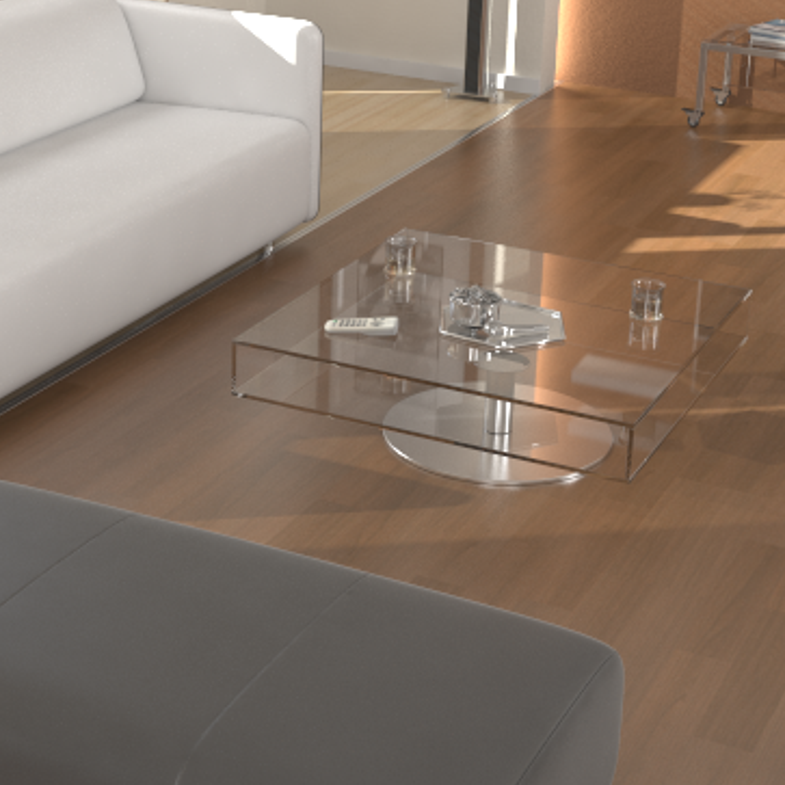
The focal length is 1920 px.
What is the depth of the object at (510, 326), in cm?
424.4
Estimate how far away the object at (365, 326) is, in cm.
418.3
